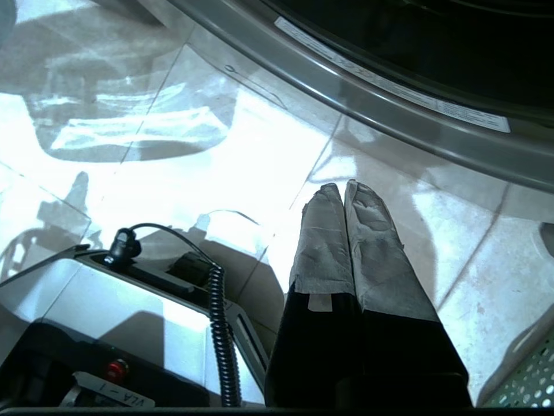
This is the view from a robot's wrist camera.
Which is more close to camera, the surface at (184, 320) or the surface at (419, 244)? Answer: the surface at (184, 320)
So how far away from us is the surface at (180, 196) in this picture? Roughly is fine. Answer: 30 in
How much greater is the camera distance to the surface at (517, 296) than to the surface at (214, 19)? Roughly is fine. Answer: 11 in
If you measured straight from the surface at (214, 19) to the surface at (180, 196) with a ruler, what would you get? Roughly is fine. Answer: 17 in
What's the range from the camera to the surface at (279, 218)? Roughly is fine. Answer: 29 in
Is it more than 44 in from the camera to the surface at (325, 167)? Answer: no
